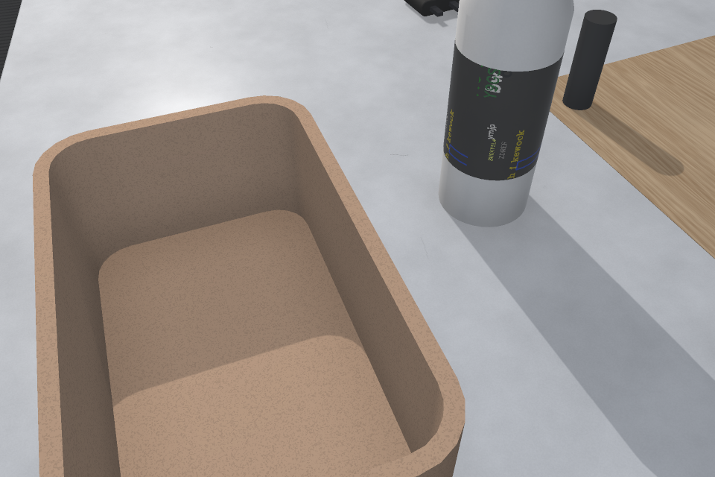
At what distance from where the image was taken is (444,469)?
0.225 m

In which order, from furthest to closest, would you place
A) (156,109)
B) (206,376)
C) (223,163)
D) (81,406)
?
(156,109), (223,163), (206,376), (81,406)

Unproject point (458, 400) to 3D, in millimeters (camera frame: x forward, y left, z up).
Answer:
(231, -37, -59)

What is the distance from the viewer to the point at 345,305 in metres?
0.365

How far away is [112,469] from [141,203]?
0.526 ft

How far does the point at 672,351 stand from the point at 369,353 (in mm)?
166

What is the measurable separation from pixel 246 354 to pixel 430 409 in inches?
5.04

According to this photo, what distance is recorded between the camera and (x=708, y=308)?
36.9 cm

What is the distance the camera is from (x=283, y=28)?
60.5cm

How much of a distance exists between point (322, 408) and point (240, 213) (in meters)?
0.152

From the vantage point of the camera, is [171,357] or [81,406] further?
[171,357]

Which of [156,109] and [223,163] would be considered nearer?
[223,163]

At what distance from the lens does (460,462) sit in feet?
1.002

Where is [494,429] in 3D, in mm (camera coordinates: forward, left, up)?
(317, -68, -95)

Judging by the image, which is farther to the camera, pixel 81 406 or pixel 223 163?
pixel 223 163

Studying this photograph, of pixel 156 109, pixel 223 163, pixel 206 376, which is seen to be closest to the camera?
pixel 206 376

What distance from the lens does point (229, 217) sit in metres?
0.416

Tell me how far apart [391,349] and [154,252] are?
185 mm

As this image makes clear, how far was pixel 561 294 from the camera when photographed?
37.7 centimetres

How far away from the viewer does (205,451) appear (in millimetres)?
307

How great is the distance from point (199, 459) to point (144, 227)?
15.7 cm

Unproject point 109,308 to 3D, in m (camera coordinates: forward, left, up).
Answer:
(0.369, 0.144, -0.040)

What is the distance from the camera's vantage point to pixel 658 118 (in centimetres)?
49.8
